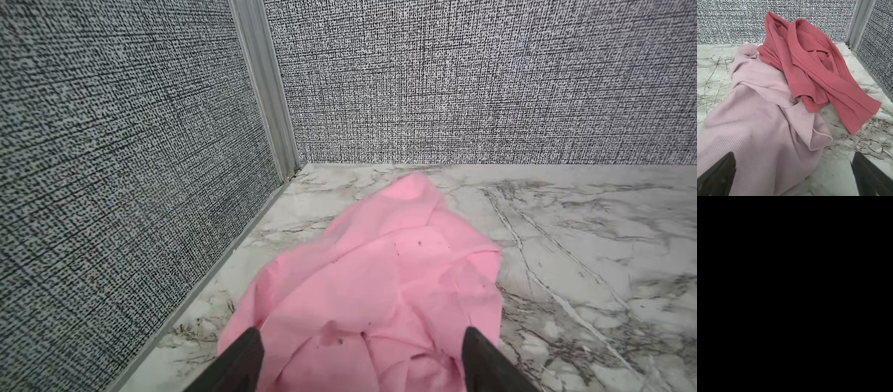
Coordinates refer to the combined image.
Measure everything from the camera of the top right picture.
For alignment with the rose-red cloth @ [813, 72], how should the TCP move across and up or down in its own frame (m)? Right: 0.029 m and up: 0.033 m
Which way is the finely ribbed pale cloth @ [749, 127] from the gripper, left or right? Left
How far past the fingertips, in the pointing direction, is the finely ribbed pale cloth @ [749, 127] (m)? About 0.050 m
In the direction the gripper is pointing, how far off is the rose-red cloth @ [813, 72] (m)? About 0.104 m
